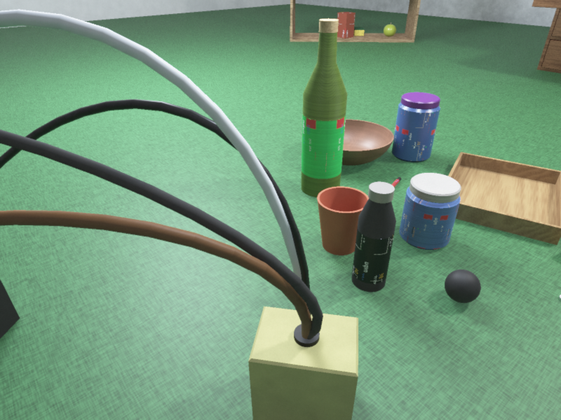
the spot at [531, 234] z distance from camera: 631 mm
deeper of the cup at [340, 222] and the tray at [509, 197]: the tray
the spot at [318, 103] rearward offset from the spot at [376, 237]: 170 mm
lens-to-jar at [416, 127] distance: 831 mm
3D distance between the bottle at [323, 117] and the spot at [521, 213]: 384 mm
